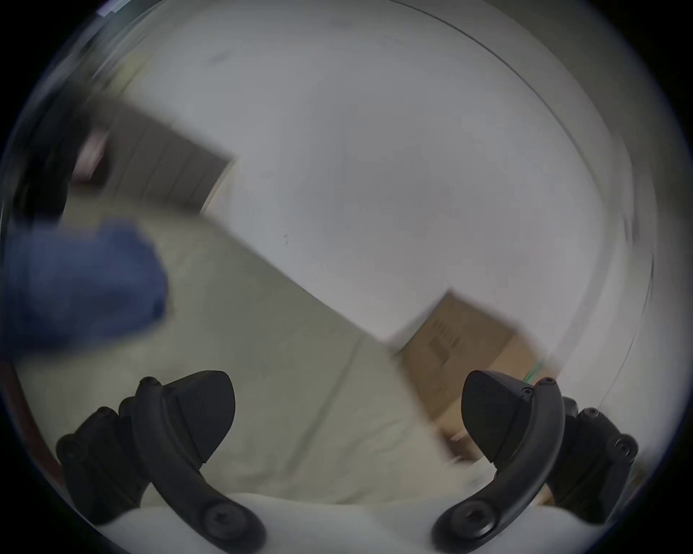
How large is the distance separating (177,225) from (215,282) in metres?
0.471

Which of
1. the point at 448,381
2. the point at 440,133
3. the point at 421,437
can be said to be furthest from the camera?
the point at 440,133

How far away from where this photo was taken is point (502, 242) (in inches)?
39.59

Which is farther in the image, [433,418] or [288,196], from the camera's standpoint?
[288,196]

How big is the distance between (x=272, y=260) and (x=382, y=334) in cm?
74.7

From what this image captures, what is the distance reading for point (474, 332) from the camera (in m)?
0.697

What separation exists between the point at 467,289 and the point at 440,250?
0.297 metres

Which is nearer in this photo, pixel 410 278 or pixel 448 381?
pixel 448 381

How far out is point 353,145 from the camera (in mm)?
966

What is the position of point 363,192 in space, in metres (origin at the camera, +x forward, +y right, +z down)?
(1.011, 0.088, -0.447)

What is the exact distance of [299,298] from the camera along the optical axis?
0.943m

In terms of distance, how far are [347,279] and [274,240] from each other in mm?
454

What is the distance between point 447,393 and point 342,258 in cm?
80.2

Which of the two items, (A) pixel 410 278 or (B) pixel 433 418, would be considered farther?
(A) pixel 410 278

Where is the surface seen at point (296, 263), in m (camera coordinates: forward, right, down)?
(1.083, -0.267, -0.075)

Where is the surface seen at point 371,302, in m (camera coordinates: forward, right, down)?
(1.109, 0.140, 0.139)

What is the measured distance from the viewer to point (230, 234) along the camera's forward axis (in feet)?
3.481

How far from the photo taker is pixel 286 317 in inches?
27.91

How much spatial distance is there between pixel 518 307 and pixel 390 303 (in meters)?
0.937

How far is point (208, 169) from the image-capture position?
83.1cm

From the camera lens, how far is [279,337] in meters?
0.583

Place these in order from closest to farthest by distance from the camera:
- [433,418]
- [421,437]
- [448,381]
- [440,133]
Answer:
1. [421,437]
2. [433,418]
3. [448,381]
4. [440,133]

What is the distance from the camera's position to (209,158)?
79.2 cm
